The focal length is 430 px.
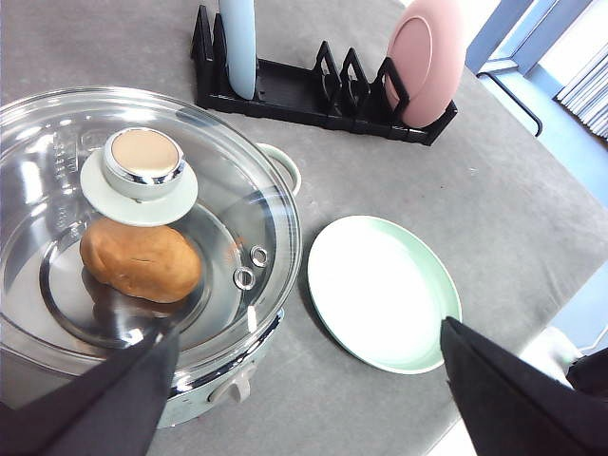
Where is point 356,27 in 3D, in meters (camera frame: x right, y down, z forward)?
(0.087, -0.430, 0.931)

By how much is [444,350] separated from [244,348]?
19.2 cm

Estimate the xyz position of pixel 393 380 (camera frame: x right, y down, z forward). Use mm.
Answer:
(84, 166, 470)

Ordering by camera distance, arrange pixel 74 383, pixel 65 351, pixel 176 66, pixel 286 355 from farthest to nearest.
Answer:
pixel 176 66 > pixel 286 355 > pixel 65 351 > pixel 74 383

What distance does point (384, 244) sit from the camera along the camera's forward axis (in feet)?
1.910

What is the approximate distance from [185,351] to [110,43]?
1.678 feet

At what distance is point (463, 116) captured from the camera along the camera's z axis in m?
0.878

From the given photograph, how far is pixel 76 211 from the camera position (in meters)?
0.385

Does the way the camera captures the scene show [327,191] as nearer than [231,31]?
No

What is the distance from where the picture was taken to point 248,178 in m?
0.392

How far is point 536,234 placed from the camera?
0.732 m

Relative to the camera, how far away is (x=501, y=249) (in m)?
0.673

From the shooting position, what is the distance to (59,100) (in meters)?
0.334

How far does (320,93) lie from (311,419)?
1.622ft

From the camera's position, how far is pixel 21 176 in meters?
0.329

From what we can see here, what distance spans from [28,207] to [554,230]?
76.9 cm

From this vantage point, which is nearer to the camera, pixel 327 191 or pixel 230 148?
pixel 230 148
